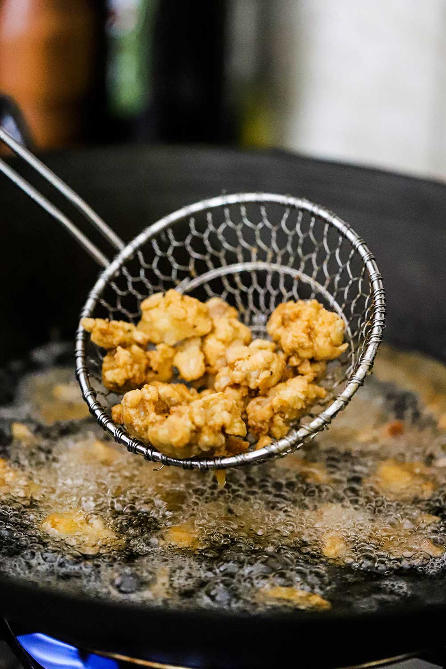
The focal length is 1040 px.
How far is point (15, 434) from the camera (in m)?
0.512
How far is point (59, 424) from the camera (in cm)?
52.6
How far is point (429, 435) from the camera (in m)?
0.524
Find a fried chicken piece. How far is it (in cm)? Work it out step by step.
Pixel: (180, 421)
Edges: (112, 410), (245, 431)
Span in pixels = sqrt((245 - 112)^2 + (431 - 410)^2) = 135 px
Actual span ≈ 5.4 cm
Depth = focal length * actual span / span in pixels = 1040 * 5.4 / 135 = 41.6 cm
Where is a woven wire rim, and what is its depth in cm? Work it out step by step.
Pixel: (294, 433)
Edges: (91, 412), (377, 267)
Span in pixels = sqrt((377 - 91)^2 + (412 - 267)^2) = 321 px
Actual span ≈ 13.5 cm
Depth = focal length * actual span / span in pixels = 1040 * 13.5 / 321 = 43.7 cm
